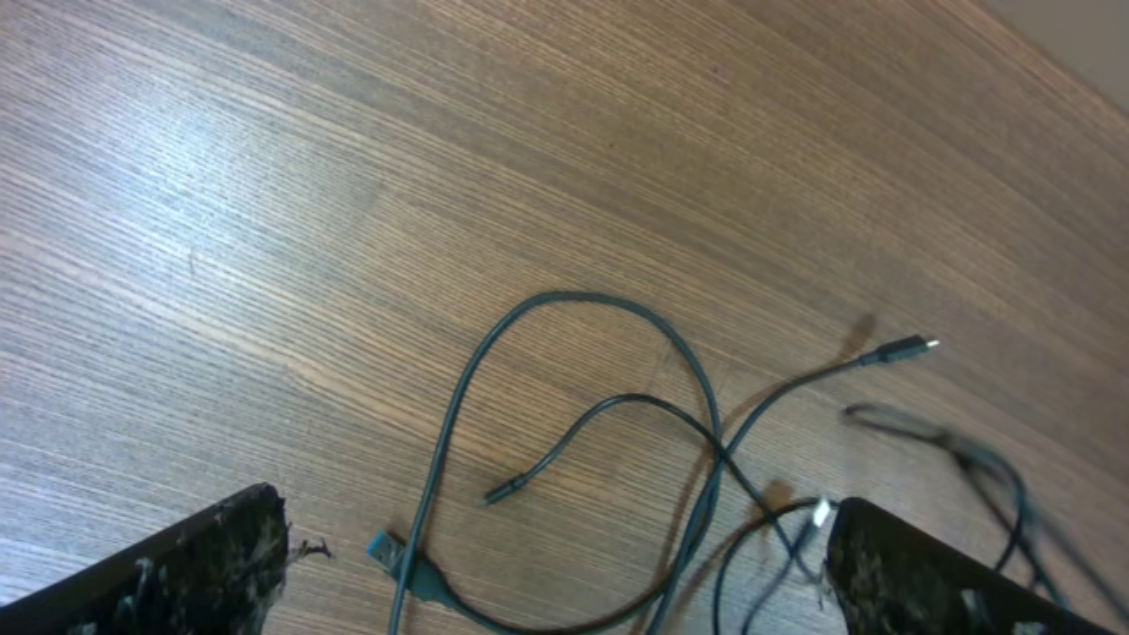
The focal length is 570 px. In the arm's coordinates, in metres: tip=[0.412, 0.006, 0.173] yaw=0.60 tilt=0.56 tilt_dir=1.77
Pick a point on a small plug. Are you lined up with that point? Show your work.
Small plug: at (914, 344)
Where the gripper would land: (469, 409)
Gap right in the picture ≈ 0.263 m
Gap up in the picture ≈ 0.035 m
Picture right, in the arm's axes = (cos(yaw), sin(yaw)) = (cos(0.60), sin(0.60)) = (0.825, 0.565)
Picture up, in the arm's axes = (-sin(yaw), cos(yaw)) = (-0.565, 0.825)
Move = gap right × picture right + gap up × picture up = 0.263 × (0.825, 0.565) + 0.035 × (-0.565, 0.825) = (0.197, 0.177) m
Goal = tip + move = (0.412, 0.006) + (0.197, 0.177) = (0.609, 0.183) m
Length of the move = √(0.197² + 0.177²) = 0.265 m
Lined up (within 0.02 m)? 0.265 ≥ 0.02, so no
